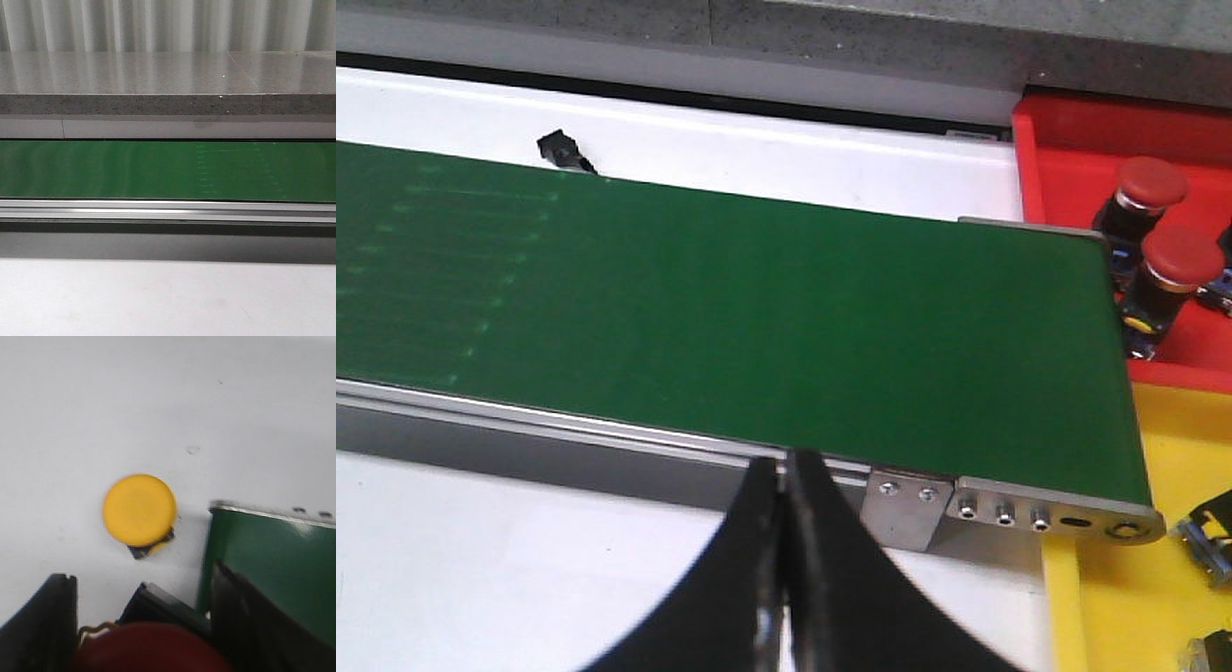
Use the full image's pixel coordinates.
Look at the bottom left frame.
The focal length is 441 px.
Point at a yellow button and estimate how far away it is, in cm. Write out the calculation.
Pixel: (139, 509)
Edge pixels: (109, 532), (173, 493)
Span in pixels = sqrt((173 - 109)**2 + (532 - 493)**2) = 75 px
True span ~ 3.8 cm
Distance = focal length * true span / span in pixels = 441 * 3.8 / 75 = 22.3 cm
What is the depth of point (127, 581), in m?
0.288
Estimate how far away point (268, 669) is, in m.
0.086
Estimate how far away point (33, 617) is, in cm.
9.6
